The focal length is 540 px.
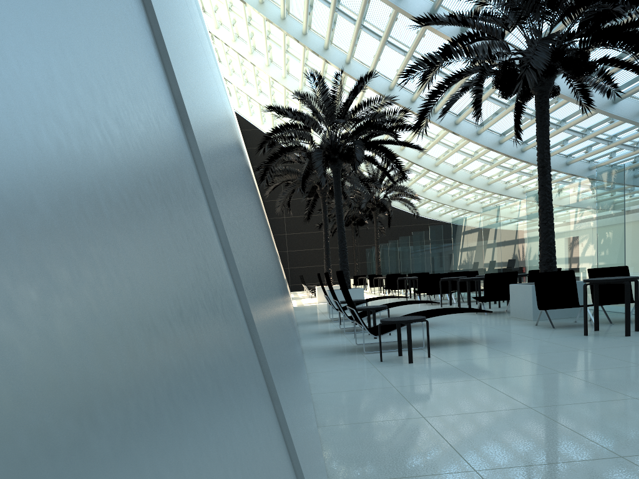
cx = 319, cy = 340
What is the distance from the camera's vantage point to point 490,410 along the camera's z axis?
413 cm

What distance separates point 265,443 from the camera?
1.06m

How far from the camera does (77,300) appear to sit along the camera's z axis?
357 mm

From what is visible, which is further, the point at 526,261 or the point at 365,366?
the point at 526,261

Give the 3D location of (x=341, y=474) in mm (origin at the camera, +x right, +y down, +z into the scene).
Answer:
(124, 752, 3047)

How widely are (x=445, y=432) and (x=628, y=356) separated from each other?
131 inches

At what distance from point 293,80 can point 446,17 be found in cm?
1862

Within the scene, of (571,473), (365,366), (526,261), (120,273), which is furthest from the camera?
(526,261)

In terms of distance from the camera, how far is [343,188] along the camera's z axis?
819 inches

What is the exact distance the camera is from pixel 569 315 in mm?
9838

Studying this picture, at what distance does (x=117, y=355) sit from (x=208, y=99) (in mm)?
2646

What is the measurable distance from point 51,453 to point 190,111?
136cm

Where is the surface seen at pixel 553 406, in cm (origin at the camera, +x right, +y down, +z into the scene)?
(177, 50, 412)

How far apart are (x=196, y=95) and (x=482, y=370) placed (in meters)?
4.51

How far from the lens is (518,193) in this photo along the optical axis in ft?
91.0

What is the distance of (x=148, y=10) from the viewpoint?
1313 mm

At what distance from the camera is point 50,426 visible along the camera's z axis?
275 mm

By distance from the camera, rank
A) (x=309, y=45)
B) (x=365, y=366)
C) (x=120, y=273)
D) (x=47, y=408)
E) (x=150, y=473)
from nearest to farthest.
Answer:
(x=47, y=408), (x=150, y=473), (x=120, y=273), (x=365, y=366), (x=309, y=45)

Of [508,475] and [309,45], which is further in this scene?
[309,45]

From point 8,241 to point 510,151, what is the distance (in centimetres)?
2370

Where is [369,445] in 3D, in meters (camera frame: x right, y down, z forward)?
(0.32, 0.68, 3.52)

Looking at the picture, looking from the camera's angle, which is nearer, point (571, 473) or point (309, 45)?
point (571, 473)

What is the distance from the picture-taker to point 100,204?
0.47 meters
